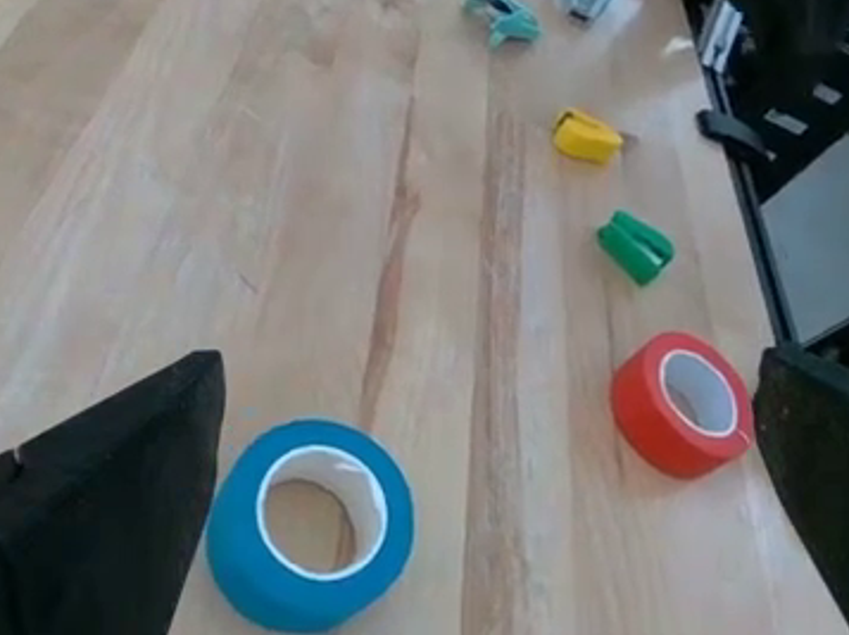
1. How wide should I open the fingers to get around the blue tape roll?
[A] 6 centimeters [B] 29 centimeters [C] 14 centimeters
[A] 6 centimeters
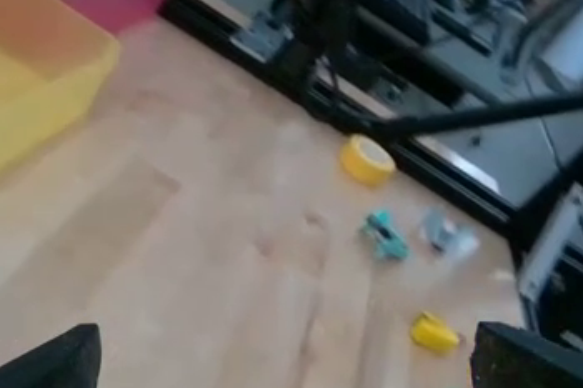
2. How wide should I open the fingers to get around the yellow tape roll?
[A] 4 centimeters [B] 6 centimeters [C] 2 centimeters
[B] 6 centimeters
